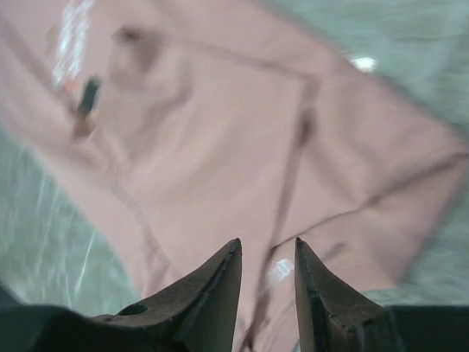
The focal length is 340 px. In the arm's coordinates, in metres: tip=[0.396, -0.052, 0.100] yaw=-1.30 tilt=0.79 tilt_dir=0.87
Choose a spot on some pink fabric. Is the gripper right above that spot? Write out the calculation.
Pink fabric: at (238, 129)
Going straight down, the gripper lands at: (336, 206)
Error right in the image ≈ -0.074 m
Error up in the image ≈ 0.048 m
Image right, in the arm's axes = (cos(yaw), sin(yaw)) = (cos(-1.30), sin(-1.30)) = (0.267, -0.964)
Image up, in the arm's axes = (-sin(yaw), cos(yaw)) = (0.964, 0.267)
Move = error right × image right + error up × image up = -0.074 × (0.267, -0.964) + 0.048 × (0.964, 0.267) = (0.027, 0.084) m
Target = tip + move = (0.396, -0.052) + (0.027, 0.084) = (0.423, 0.032) m
Length of the move = √(0.027² + 0.084²) = 0.088 m
Lined up (within 0.02 m)? 0.088 ≥ 0.02, so no
